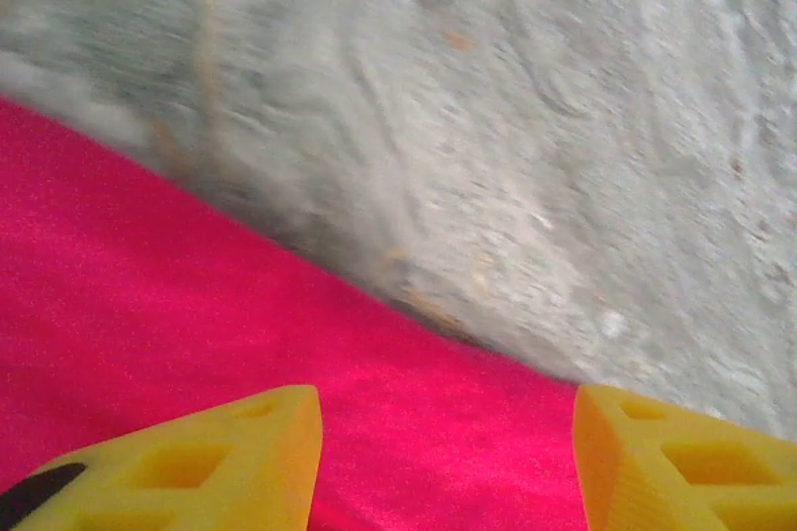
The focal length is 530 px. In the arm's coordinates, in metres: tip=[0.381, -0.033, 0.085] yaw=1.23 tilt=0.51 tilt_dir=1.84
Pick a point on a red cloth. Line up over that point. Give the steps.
Red cloth: pixel (149, 312)
Going straight down, the gripper lands at: (356, 312)
Error right in the image ≈ -0.049 m
Error up in the image ≈ 0.008 m
Image right, in the arm's axes = (cos(yaw), sin(yaw)) = (cos(1.23), sin(1.23)) = (0.334, 0.942)
Image up, in the arm's axes = (-sin(yaw), cos(yaw)) = (-0.942, 0.334)
Move = error right × image right + error up × image up = -0.049 × (0.334, 0.942) + 0.008 × (-0.942, 0.334) = (-0.024, -0.043) m
New position = tip + move = (0.381, -0.033) + (-0.024, -0.043) = (0.357, -0.076) m
Distance to move = √((-0.024)² + (-0.043)²) = 0.049 m
Lined up already (within 0.02 m)? 0.049 ≥ 0.02, so no
